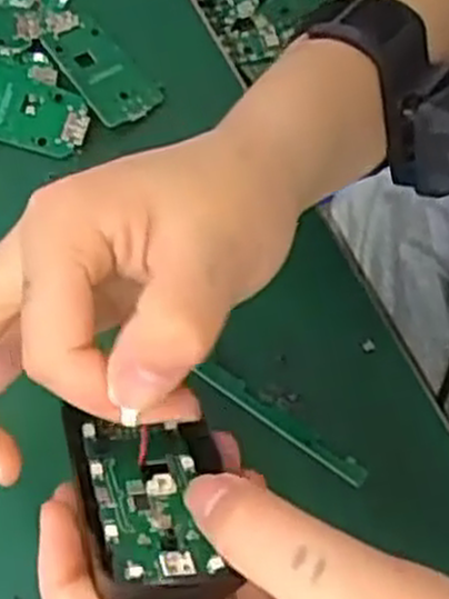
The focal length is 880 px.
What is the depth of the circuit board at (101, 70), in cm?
39.7
